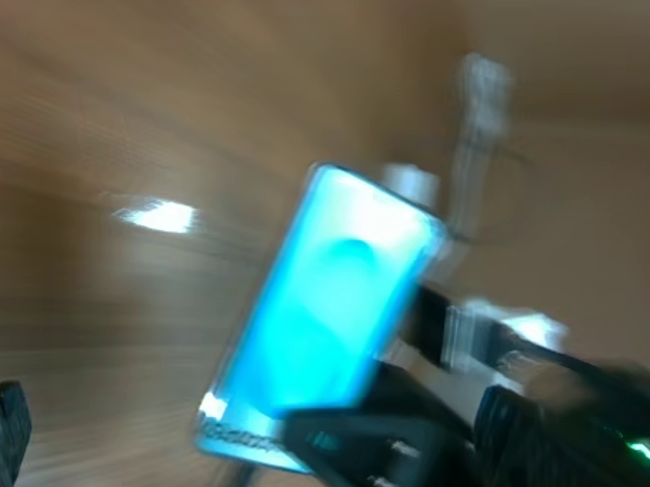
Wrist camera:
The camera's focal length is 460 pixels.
Right now, the phone seen at (365, 237) is 0.128 meters from the gripper tips.
